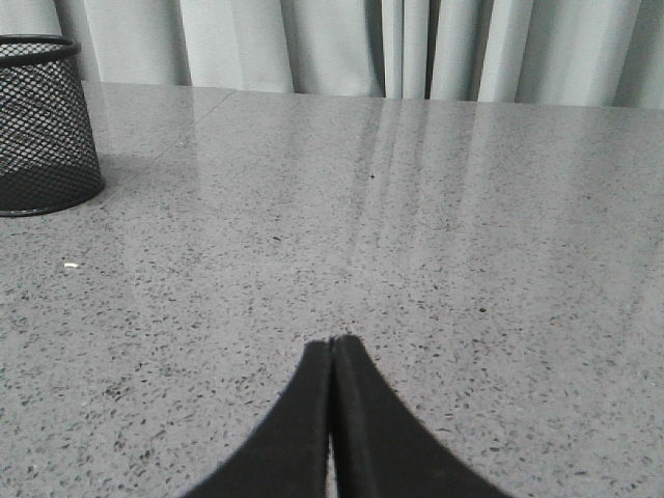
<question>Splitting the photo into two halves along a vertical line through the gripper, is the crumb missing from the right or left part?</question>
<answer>right</answer>
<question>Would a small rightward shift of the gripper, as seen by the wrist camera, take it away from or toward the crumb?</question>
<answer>away from</answer>
